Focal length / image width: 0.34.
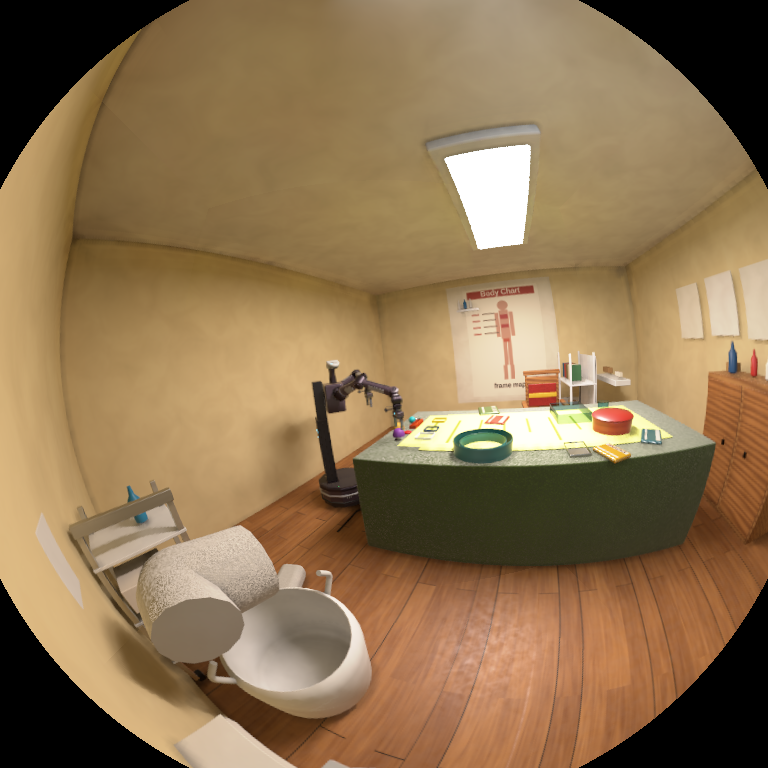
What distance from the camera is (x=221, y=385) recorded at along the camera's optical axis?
210.9cm

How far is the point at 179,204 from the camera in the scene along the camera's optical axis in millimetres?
1083

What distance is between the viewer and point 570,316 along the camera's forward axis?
11.514ft

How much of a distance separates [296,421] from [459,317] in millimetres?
3217

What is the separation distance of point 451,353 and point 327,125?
409.0 centimetres

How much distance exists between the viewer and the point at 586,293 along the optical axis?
3.299 metres

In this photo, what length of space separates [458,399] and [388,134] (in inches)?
165.94

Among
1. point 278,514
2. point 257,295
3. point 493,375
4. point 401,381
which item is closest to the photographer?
point 278,514

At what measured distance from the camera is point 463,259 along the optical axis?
3265 millimetres

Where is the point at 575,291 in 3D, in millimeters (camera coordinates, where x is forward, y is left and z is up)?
(3389, -3268, 1579)

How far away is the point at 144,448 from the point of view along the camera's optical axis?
136.6cm

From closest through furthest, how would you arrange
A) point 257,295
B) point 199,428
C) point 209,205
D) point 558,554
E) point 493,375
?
point 558,554
point 209,205
point 199,428
point 257,295
point 493,375

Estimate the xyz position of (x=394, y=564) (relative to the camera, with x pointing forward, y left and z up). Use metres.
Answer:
(1.522, -0.074, -1.272)

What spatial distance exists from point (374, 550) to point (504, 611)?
1.066m

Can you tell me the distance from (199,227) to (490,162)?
7.173 feet

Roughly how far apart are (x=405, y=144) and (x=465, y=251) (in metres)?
2.127

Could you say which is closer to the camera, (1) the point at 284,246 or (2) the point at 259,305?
(1) the point at 284,246

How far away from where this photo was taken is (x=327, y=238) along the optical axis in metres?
2.288

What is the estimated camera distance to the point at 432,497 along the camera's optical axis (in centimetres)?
146.1

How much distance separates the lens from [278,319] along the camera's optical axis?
2.793 m

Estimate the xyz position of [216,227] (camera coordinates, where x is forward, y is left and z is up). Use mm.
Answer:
(1556, 1385, 1294)

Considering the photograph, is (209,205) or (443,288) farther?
(443,288)
